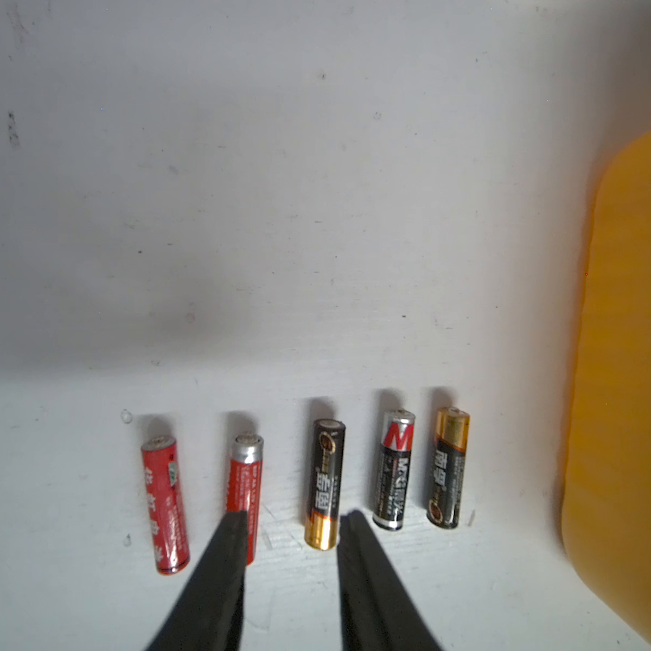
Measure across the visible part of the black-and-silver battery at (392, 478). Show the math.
Real size ≈ 4.9 cm
Edges: (386, 529), (401, 410)
Apparent size = √((401 - 386)² + (529 - 410)²) = 120 px
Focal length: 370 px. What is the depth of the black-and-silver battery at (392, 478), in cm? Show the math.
Depth = focal length × real size / apparent size = 370 × 4.9 / 120 = 15.1 cm
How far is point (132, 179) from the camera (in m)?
0.144
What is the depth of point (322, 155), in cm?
15.8
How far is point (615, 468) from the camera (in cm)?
15.7
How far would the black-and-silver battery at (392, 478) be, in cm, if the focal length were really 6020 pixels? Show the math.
Depth = focal length × real size / apparent size = 6020 × 4.9 / 120 = 245.8 cm
